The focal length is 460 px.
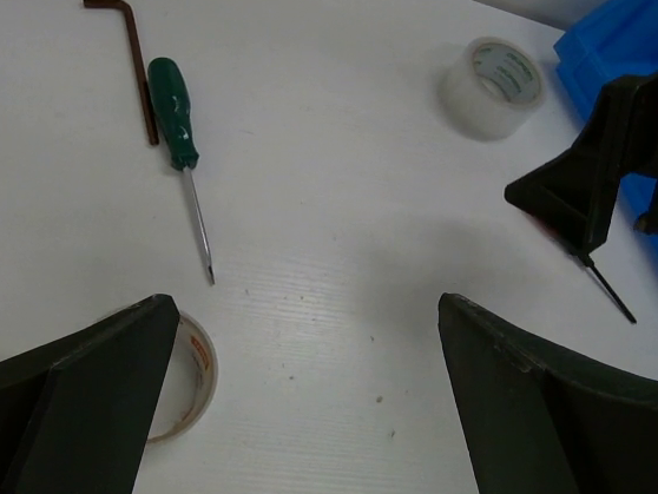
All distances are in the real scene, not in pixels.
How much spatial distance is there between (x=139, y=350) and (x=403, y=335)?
0.935 ft

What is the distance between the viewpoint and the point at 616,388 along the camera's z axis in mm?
71

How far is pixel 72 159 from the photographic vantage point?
1.158 ft

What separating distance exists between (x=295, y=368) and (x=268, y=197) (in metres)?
0.143

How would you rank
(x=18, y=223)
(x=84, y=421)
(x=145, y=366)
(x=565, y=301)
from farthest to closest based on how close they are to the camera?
(x=565, y=301)
(x=18, y=223)
(x=145, y=366)
(x=84, y=421)

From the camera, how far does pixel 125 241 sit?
34.1 centimetres

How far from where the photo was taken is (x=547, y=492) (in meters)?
0.077

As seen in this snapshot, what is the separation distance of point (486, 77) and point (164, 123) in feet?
1.174

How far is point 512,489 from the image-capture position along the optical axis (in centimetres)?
9.1

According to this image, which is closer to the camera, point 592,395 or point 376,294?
point 592,395

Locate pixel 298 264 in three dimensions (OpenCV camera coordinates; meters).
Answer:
(-0.024, 0.014, 0.375)

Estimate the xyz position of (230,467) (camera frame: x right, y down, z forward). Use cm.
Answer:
(-6.6, 14.8, 30.5)

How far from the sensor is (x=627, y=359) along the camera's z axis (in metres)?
0.434

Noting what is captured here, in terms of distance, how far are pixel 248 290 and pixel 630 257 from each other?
1.314ft

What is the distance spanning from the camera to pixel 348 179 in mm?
420

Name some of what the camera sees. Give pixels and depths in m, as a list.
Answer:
- green-handled screwdriver (176, 112): 0.368 m
- hex key (137, 61): 0.398 m

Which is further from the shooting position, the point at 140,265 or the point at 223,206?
the point at 223,206

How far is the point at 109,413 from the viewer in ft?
0.336
